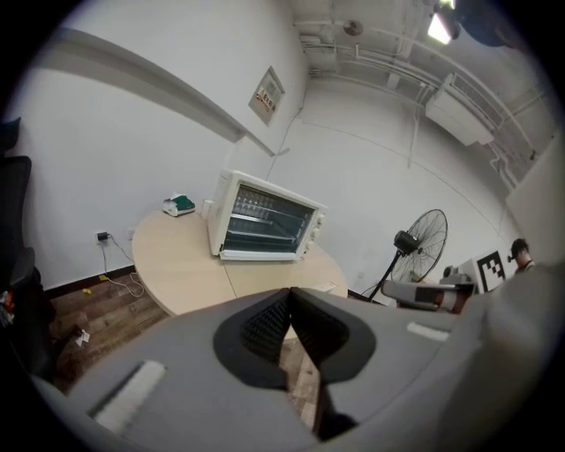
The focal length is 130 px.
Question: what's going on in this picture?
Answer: a gripper is facing a light wooden table with a white toaster oven on it, in a white-walled room with a black fan and exposed ceiling pipes.

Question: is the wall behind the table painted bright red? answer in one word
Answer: no

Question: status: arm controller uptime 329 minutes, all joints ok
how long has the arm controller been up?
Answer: 329 minutes

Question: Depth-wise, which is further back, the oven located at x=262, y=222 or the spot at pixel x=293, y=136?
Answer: the spot at pixel x=293, y=136

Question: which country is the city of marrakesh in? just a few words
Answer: it's in morocco

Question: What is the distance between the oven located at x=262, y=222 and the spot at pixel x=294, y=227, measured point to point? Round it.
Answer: ~7 inches

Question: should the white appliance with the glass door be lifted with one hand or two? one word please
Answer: two

